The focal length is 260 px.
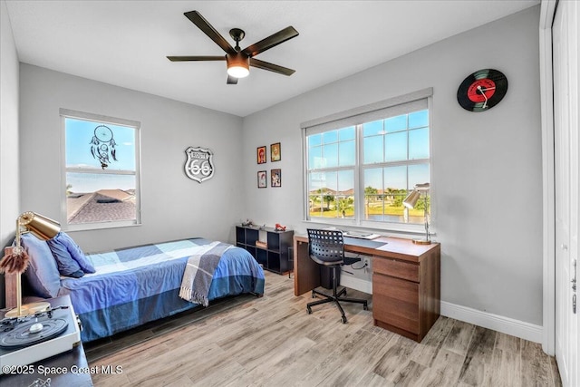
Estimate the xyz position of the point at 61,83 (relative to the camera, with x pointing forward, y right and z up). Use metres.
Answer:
(3.17, -2.80, 1.34)

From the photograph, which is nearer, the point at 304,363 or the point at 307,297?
the point at 304,363

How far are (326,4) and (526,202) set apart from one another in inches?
92.6

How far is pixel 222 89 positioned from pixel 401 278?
3.31 m

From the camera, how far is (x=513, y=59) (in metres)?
2.25

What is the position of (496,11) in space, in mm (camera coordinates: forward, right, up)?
(2209, 1756, 1552)

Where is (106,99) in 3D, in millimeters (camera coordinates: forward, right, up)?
(3504, -2480, 1273)

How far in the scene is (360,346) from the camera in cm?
216

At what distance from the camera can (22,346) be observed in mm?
1009

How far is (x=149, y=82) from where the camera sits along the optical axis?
11.5ft

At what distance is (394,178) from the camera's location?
308 centimetres

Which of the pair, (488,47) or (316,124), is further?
(316,124)

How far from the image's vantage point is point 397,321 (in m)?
2.31

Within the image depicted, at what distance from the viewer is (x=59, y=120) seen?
318cm

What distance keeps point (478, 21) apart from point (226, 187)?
407 cm

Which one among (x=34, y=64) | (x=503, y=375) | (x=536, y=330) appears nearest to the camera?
(x=503, y=375)

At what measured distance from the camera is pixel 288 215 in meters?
4.24

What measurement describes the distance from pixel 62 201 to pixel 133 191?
0.81m

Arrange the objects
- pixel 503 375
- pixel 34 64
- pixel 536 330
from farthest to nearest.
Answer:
pixel 34 64
pixel 536 330
pixel 503 375

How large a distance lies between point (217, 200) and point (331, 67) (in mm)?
2910

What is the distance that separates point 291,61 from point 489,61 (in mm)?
1937

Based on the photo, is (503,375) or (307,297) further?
(307,297)

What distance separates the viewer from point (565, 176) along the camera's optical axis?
154 centimetres
